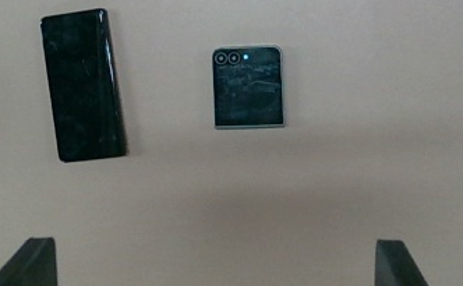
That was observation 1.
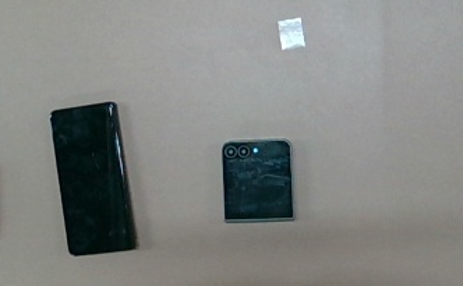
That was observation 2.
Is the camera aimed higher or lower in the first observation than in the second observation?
Lower.

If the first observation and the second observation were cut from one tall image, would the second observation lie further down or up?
Up.

